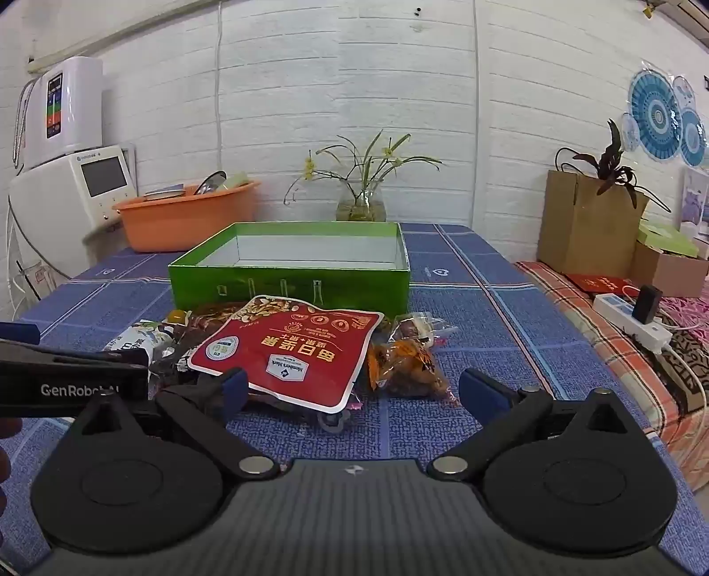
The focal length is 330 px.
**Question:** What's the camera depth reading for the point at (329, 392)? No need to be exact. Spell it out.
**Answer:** two hundred one millimetres

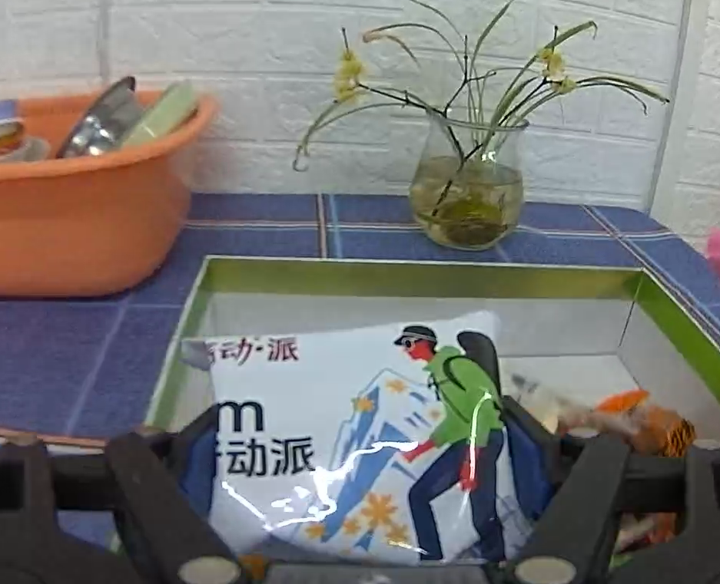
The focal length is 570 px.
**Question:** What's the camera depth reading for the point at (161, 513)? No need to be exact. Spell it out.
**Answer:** seventy-three millimetres

